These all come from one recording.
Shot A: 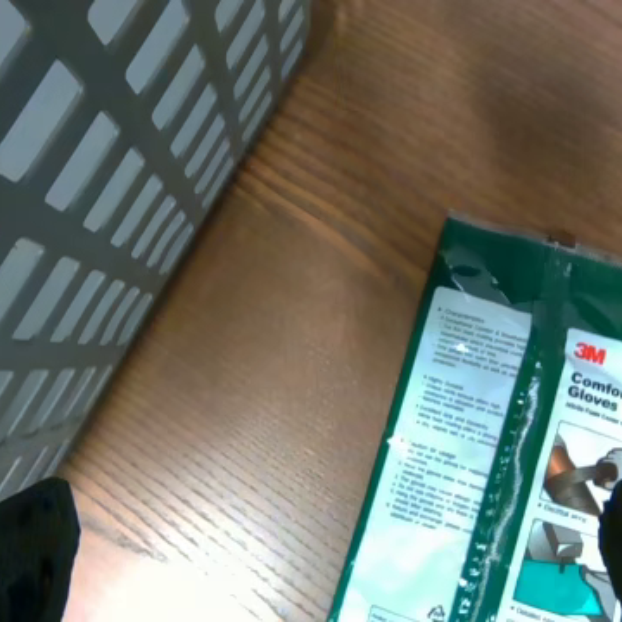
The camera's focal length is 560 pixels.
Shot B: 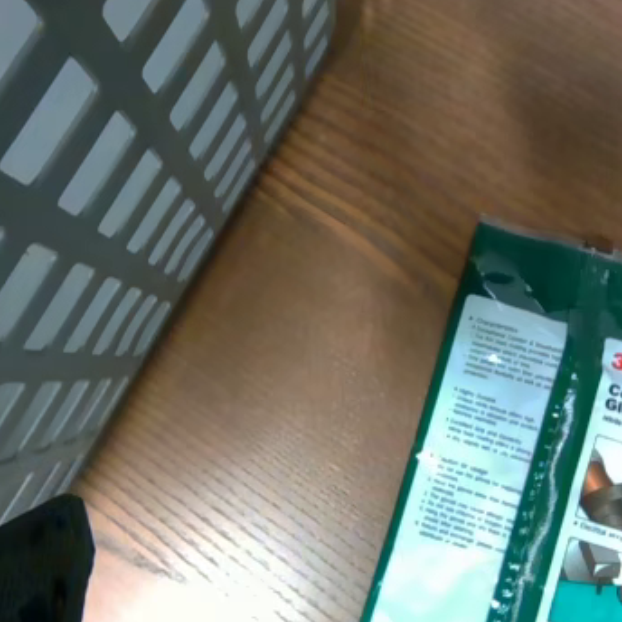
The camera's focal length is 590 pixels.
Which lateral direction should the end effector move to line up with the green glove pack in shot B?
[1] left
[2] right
[2]
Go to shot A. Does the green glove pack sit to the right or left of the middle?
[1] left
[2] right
[2]
